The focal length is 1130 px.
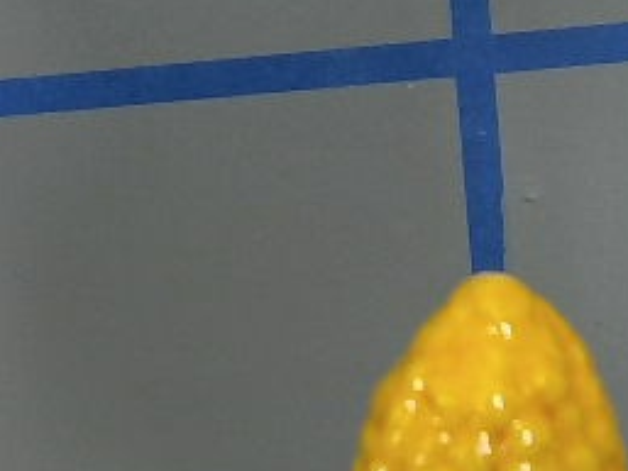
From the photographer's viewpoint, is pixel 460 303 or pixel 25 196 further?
pixel 25 196

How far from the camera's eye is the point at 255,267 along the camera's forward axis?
0.306 m

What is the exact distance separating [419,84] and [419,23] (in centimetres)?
1.6

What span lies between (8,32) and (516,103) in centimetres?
13.6

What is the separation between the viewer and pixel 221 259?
30.7cm

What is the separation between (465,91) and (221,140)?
0.066 metres

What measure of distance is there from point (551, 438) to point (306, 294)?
0.171 meters

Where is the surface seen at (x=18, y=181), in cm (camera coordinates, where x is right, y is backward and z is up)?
(-8.0, -31.1, 1.5)

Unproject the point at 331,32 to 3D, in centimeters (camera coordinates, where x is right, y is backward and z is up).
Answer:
(0.4, -28.9, 5.3)

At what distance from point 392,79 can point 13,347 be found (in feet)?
0.425

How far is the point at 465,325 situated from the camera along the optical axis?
0.146 meters

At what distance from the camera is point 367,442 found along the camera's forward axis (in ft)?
0.485

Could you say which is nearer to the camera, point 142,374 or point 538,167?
point 538,167

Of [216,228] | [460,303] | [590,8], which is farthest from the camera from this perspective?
[216,228]

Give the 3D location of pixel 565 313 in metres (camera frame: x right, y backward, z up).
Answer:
(0.066, -0.295, -0.021)

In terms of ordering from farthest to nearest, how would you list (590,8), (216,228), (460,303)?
(216,228) > (590,8) > (460,303)

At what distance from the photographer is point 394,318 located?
0.303 metres

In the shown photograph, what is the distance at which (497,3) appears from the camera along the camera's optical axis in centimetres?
28.1

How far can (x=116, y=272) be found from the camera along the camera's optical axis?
1.025 ft

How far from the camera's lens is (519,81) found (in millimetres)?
284

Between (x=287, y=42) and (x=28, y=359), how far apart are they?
11.5 cm

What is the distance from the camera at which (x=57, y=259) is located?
0.314 m
